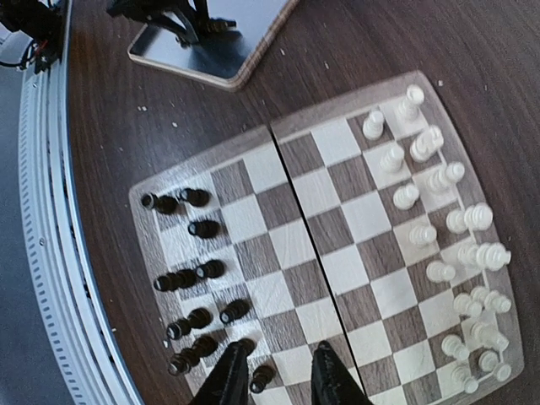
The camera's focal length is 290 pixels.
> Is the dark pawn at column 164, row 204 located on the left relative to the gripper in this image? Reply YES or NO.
YES
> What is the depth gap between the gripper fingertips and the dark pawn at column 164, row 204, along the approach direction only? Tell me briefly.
Something like 13.8 cm.
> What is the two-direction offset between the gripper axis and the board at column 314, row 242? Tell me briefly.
Go 2.7 cm to the right and 2.4 cm down.
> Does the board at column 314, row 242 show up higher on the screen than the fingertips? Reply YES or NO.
YES.
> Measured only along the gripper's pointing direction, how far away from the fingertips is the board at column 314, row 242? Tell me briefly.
11.4 cm ahead.
